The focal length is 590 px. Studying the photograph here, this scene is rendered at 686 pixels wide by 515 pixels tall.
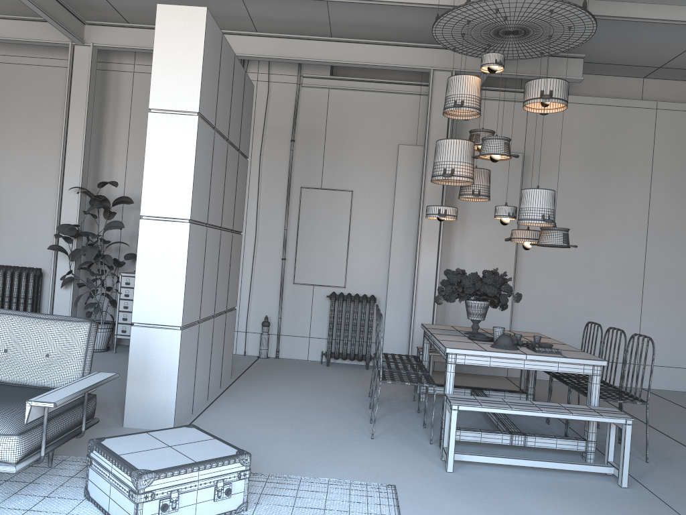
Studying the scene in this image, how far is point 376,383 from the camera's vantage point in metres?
5.18

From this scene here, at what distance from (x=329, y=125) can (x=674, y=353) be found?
5582 millimetres

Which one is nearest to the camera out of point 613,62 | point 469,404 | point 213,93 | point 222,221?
point 469,404

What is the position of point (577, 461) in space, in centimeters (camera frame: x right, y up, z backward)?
(180, -157, -456)

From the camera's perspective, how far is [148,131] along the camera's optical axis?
4.54 meters

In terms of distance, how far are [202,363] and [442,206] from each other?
275 cm

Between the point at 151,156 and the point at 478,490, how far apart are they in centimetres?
333

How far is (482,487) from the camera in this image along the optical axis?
12.6 ft

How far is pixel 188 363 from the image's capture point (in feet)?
15.7

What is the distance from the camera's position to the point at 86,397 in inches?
137

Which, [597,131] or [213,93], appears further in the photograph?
[597,131]

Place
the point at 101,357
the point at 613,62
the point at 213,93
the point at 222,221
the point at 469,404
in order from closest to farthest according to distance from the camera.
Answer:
the point at 469,404
the point at 213,93
the point at 222,221
the point at 101,357
the point at 613,62

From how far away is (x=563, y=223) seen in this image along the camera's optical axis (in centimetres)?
804

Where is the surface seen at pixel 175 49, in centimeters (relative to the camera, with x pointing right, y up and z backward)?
(-128, 159, -454)

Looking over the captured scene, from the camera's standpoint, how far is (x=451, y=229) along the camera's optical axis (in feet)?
26.0

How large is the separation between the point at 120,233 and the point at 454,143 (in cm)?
495

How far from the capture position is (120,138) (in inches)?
323

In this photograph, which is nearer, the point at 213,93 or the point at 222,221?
the point at 213,93

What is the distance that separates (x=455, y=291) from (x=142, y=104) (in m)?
5.22

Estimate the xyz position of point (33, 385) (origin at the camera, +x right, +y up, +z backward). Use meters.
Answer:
(-1.84, -0.76, -3.53)

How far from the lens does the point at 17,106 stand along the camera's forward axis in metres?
8.26

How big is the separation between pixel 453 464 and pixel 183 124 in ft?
10.4

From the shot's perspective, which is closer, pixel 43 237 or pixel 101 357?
pixel 101 357
